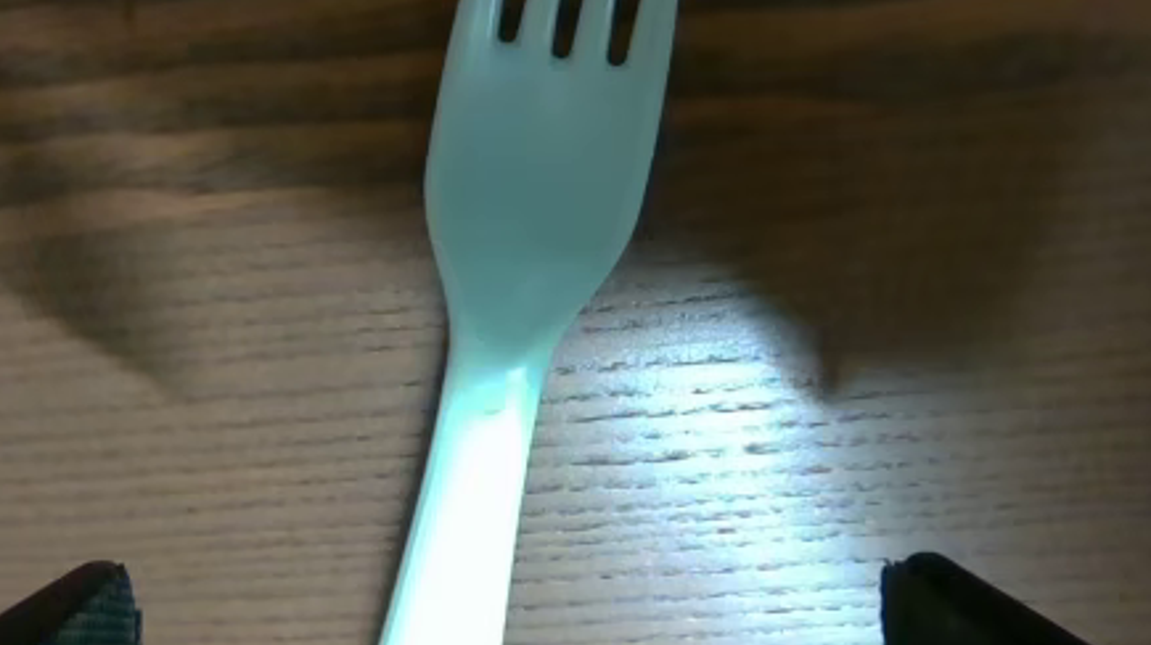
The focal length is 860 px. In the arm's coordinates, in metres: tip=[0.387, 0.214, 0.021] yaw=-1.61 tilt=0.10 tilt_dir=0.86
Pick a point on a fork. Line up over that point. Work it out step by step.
Fork: pixel (546, 120)
Where the gripper would land: (542, 449)
Error right in the picture ≈ 0.000 m
Error up in the picture ≈ 0.047 m
Picture right, in the arm's axes = (cos(yaw), sin(yaw)) = (cos(-1.61), sin(-1.61)) = (-0.039, -0.999)
Picture up, in the arm's axes = (-sin(yaw), cos(yaw)) = (0.999, -0.039)
Move = error right * picture right + error up * picture up = 0.000 * (-0.039, -0.999) + 0.047 * (0.999, -0.039) = (0.047, -0.002) m
Target = tip + move = (0.387, 0.214) + (0.047, -0.002) = (0.434, 0.212) m
Distance to move = sqrt(0.047^2 + (-0.002)^2) = 0.047 m
Lined up before moving (within 0.02 m)? 0.047 >= 0.02, so no
